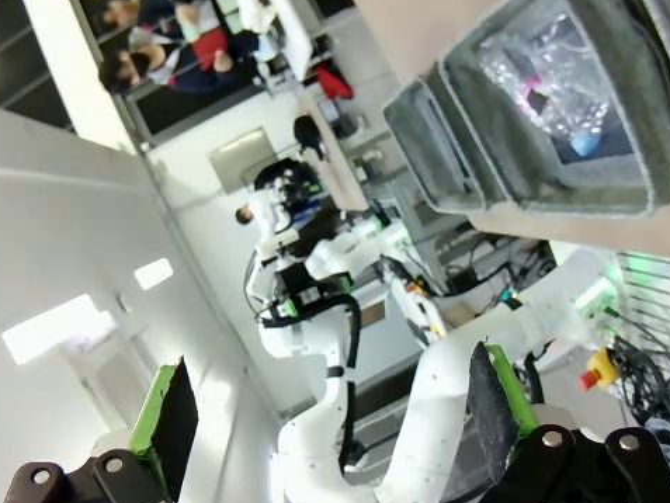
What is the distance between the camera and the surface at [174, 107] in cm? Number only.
598
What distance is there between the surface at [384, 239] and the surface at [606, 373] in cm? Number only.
158
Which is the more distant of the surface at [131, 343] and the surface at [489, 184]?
surface at [131, 343]
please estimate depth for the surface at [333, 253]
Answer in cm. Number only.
273
